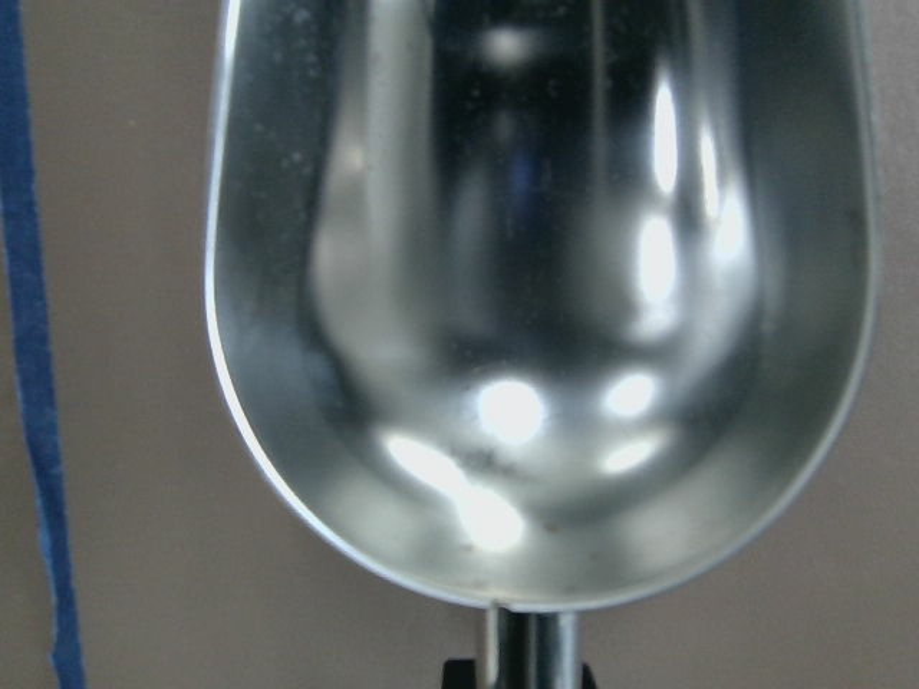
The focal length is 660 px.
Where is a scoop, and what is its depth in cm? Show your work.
Position in the image: (540, 290)
Opposite edges: (211, 344), (866, 344)
Size in pixels = 866 − 211 = 655 px
Actual size ≈ 13.3 cm
Depth = focal length × actual size / size in pixels = 660 × 13.3 / 655 = 13.4 cm
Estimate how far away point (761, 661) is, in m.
0.180
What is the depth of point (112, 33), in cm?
15.4
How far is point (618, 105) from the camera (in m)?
0.138
